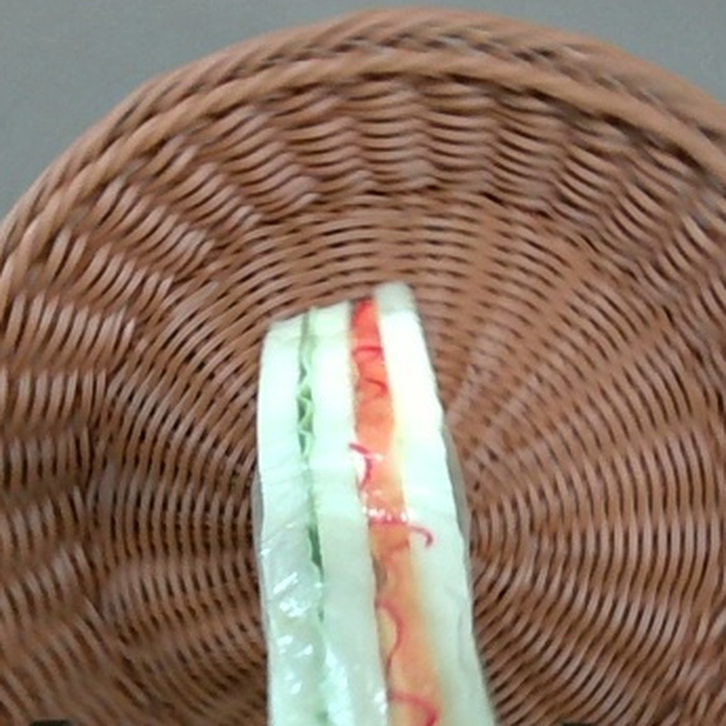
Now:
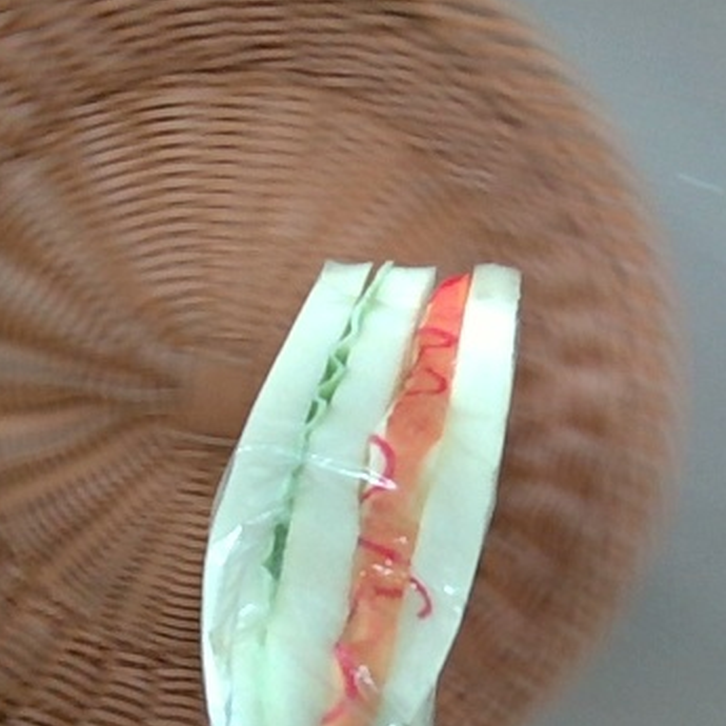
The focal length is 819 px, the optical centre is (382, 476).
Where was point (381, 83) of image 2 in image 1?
[579, 202]
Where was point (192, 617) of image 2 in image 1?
out of view
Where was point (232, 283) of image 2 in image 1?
hidden
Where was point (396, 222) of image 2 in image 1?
[586, 340]
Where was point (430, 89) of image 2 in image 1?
[638, 208]
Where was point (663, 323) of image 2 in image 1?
out of view
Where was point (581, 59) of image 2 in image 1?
out of view
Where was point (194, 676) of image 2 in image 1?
out of view
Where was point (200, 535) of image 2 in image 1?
hidden
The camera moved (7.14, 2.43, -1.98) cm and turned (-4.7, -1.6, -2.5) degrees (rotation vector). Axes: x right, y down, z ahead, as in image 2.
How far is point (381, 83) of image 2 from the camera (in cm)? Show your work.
Match in image 1: (579, 202)
Lens distortion: small
With the camera's turn undone = (579, 202) rotated by (4.7, 1.6, 2.5) degrees = (624, 132)
Parallax in x = 624 − 381 = 243 px
Pixels from centre = 624 − 382 = 242 px
Depth = (focal length × move right − pixels from centre × move ahead) ÷ parallax = (819 × 7.14 − 242 × (-1.98)) ÷ 243 = (5847.66 − (-479.16)) ÷ 243 = 6326.82 ÷ 243 = 26.0 cm
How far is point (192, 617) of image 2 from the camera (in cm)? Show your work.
Match in image 1: out of view, so can't triangulate
Depth by eye ≈ 31.8 cm
